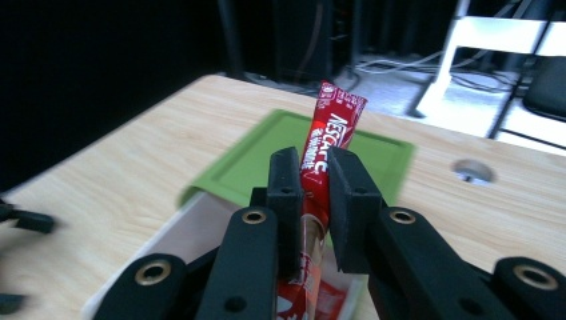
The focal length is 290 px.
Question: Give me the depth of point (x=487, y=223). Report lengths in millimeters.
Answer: Roughly 321 mm.

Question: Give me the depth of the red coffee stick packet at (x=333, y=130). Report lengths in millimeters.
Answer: Roughly 120 mm.

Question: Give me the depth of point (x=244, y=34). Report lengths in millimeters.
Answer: Roughly 1495 mm.

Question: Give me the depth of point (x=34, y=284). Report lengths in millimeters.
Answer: Roughly 306 mm.

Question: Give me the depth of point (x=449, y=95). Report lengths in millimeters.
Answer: Roughly 1483 mm.

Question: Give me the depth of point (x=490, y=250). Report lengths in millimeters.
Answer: Roughly 298 mm.

